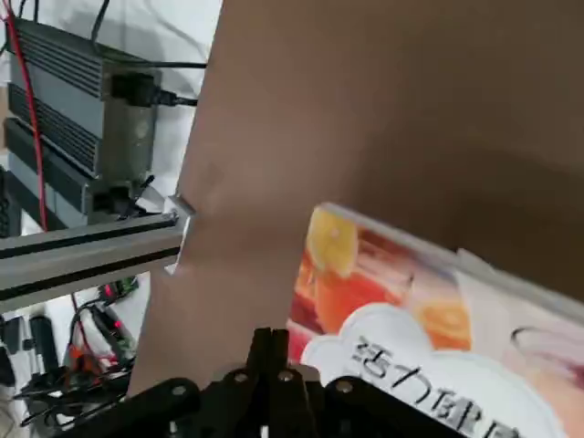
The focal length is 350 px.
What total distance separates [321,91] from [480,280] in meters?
0.157

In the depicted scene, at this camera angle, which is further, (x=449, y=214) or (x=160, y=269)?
(x=160, y=269)

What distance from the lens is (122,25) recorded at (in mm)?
376

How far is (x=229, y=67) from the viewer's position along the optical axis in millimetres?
286

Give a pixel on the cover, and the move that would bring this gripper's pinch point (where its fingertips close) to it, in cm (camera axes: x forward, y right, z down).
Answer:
(402, 301), offset (0.8, 6.0, -1.7)

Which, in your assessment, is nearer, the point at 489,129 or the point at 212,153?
the point at 489,129

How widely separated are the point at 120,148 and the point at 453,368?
33.5cm

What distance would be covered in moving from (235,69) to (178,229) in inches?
6.23

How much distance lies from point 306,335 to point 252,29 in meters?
0.223

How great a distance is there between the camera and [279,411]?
0.280 feet

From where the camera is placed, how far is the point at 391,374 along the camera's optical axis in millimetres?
172

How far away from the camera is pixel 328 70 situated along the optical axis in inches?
9.16

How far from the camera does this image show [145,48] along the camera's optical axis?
0.358 metres

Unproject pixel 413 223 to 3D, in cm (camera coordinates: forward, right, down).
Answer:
(21.3, 7.3, 0.2)

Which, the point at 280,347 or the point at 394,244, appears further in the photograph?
the point at 394,244

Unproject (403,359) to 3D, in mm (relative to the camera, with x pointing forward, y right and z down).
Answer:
(168, 53, 66)

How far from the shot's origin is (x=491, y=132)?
0.597 feet

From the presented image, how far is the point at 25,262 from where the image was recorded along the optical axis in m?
0.246
